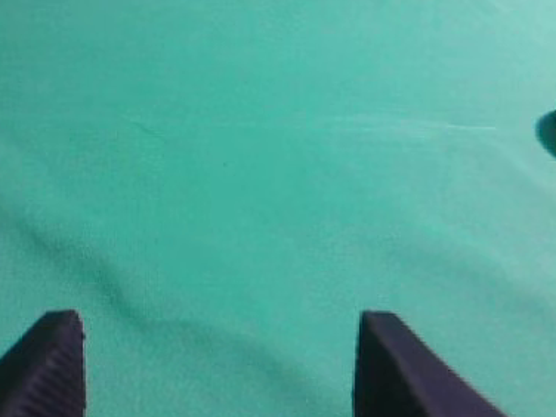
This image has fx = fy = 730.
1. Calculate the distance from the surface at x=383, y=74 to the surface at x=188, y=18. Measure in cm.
The direct distance between the surface at x=383, y=74 and the surface at x=188, y=18 works out to 11.5 cm.
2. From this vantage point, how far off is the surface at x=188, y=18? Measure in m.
The distance from the camera to the surface at x=188, y=18 is 0.408 m.
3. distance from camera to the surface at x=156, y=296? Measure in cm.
From the viewpoint of this photo, the surface at x=156, y=296 is 25.7 cm away.
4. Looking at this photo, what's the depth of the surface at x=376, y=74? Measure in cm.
From the viewpoint of this photo, the surface at x=376, y=74 is 38.4 cm away.
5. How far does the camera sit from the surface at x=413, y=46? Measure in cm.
The surface at x=413, y=46 appears at a camera distance of 40.8 cm.
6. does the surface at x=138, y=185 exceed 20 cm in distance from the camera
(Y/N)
Y
